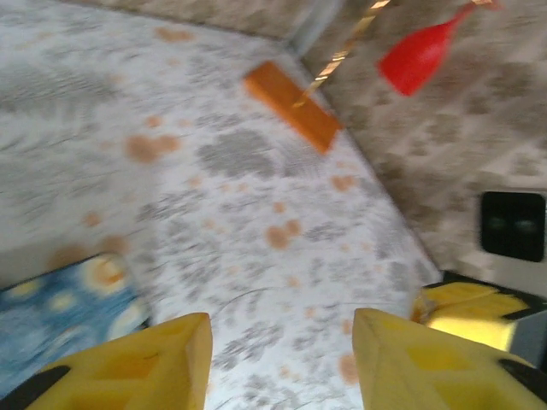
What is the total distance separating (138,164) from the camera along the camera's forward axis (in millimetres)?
418

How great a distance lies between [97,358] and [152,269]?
314mm

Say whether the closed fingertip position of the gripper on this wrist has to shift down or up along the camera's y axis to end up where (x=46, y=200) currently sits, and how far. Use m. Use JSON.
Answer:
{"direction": "up", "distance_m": 0.040}

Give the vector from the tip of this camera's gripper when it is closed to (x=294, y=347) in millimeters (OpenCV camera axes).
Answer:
(21, 143, 321)

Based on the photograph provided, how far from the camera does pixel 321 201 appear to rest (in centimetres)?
59.1

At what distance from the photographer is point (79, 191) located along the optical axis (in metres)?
0.36

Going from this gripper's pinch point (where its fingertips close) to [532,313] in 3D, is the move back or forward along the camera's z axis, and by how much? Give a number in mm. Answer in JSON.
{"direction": "forward", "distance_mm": 64}

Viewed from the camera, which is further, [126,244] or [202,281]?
[202,281]

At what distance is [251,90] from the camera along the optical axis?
2.066ft

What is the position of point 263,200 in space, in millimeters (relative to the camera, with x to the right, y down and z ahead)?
(-20, -8, 512)

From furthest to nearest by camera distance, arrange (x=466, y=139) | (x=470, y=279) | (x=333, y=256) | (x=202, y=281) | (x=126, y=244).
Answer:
(x=466, y=139) > (x=333, y=256) > (x=202, y=281) > (x=126, y=244) > (x=470, y=279)

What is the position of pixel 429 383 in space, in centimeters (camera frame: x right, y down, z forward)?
(2.7, 3.1, 5.7)

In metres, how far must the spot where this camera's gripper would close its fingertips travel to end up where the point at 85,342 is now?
0.21

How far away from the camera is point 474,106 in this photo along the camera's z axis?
625 millimetres

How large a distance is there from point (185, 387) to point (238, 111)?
555mm

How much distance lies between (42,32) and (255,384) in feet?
1.70

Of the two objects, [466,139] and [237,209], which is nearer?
[237,209]

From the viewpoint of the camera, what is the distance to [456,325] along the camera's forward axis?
151 mm

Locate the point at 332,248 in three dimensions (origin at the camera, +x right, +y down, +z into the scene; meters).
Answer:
(0.092, 0.071, 0.545)

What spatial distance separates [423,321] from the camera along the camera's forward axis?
0.16 m

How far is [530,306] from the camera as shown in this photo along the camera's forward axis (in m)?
0.17

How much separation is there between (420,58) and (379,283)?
37.2cm

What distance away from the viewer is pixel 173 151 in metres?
0.46

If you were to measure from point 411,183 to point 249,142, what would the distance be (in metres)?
0.39

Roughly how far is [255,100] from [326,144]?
0.534ft

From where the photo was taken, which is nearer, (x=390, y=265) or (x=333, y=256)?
(x=333, y=256)

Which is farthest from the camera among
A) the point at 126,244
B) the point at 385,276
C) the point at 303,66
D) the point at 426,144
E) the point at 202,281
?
the point at 303,66
